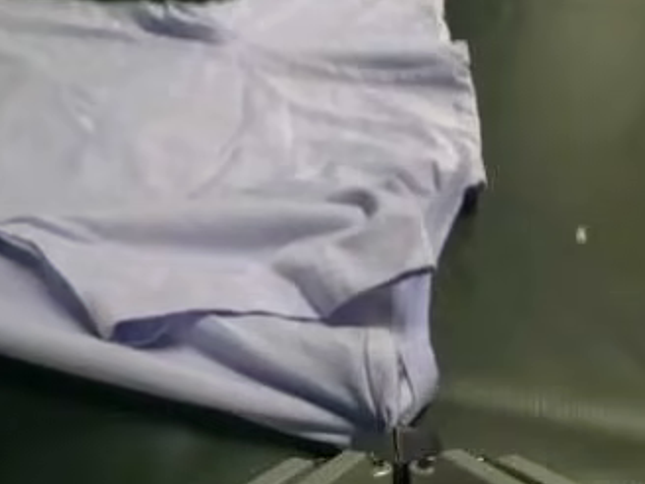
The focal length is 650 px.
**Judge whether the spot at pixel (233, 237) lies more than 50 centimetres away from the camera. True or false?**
false

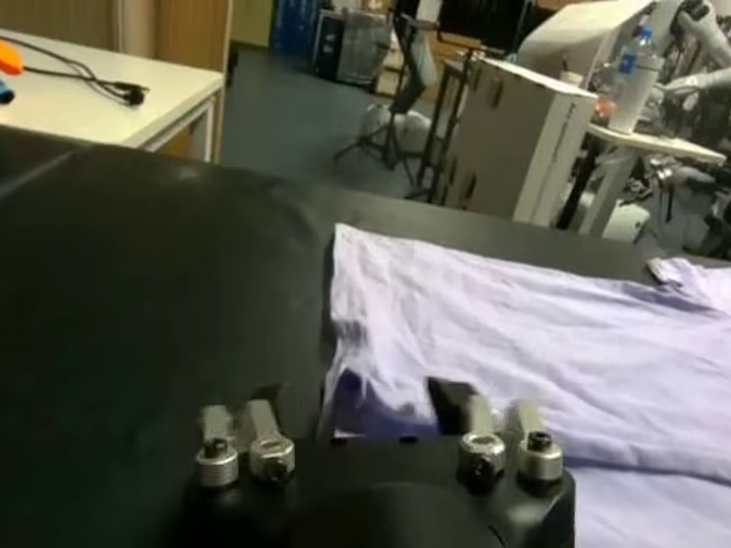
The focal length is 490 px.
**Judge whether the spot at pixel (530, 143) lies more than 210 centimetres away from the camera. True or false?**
false

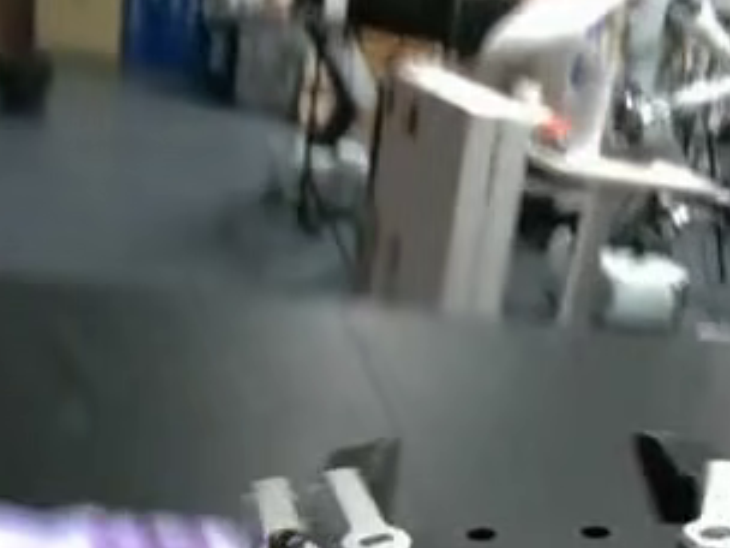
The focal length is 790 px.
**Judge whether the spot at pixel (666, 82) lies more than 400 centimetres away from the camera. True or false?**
false

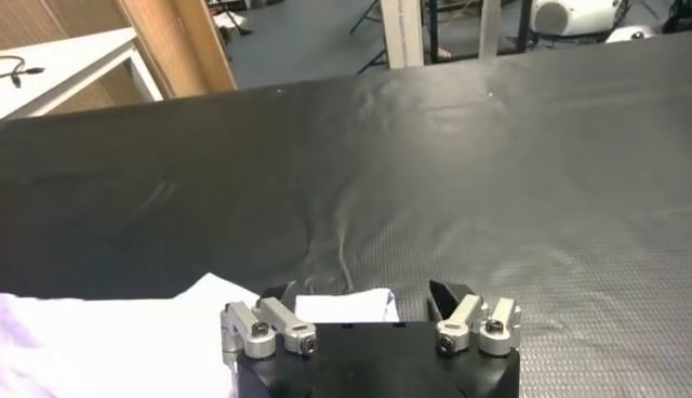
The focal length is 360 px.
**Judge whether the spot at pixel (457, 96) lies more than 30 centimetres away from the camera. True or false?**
true

